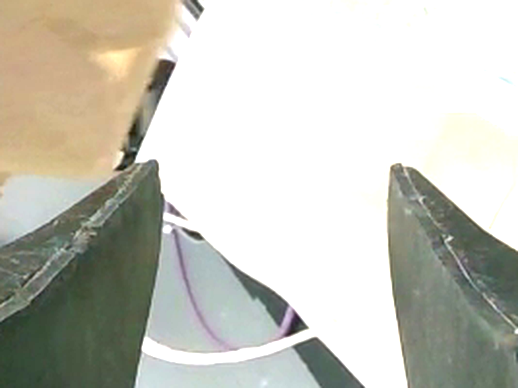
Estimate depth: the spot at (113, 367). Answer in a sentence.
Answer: The camera is separated from the spot at (113, 367) by 120 mm.
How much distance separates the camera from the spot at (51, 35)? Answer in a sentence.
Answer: The distance between the lens and the spot at (51, 35) is 169 mm.
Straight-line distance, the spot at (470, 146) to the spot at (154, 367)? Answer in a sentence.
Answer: The Euclidean distance from the spot at (470, 146) to the spot at (154, 367) measures 379 mm.
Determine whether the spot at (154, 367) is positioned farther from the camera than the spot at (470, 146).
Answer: yes
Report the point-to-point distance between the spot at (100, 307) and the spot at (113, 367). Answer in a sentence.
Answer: The distance separating the spot at (100, 307) and the spot at (113, 367) is roughly 14 mm.
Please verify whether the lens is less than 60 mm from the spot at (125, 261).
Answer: no
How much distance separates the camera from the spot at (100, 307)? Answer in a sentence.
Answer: The spot at (100, 307) appears at a camera distance of 110 mm.
